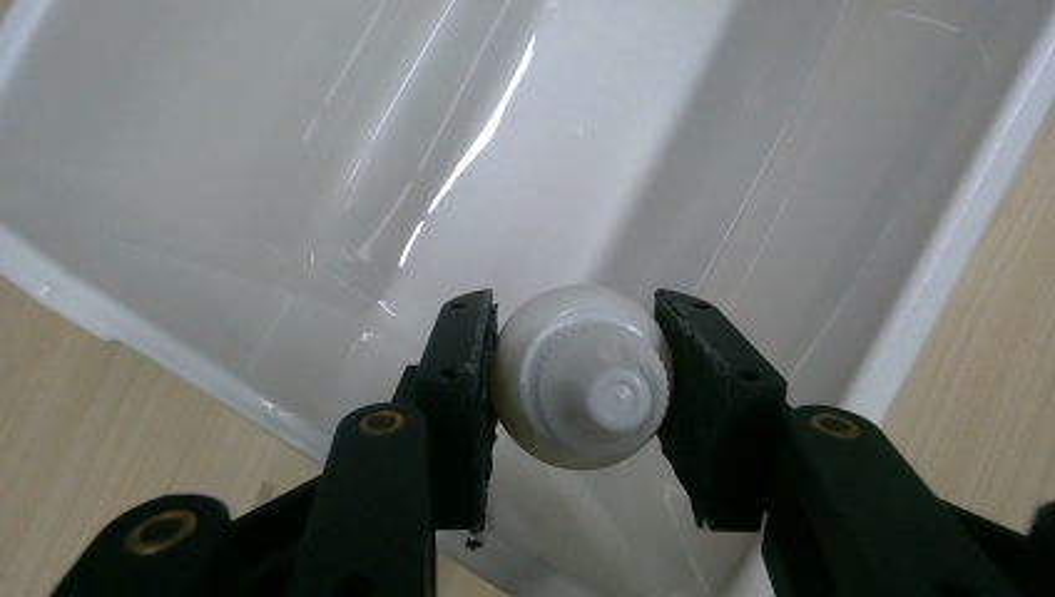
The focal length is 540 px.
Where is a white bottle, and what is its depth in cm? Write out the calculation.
Position in the image: (583, 376)
Opposite edges: (583, 284), (583, 468)
Apparent size = 468 - 284 = 184 px
Real size ≈ 3.1 cm
Depth = focal length · real size / apparent size = 540 · 3.1 / 184 = 9.1 cm
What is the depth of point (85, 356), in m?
0.237
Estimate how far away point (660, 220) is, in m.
0.222
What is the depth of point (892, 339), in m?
0.214
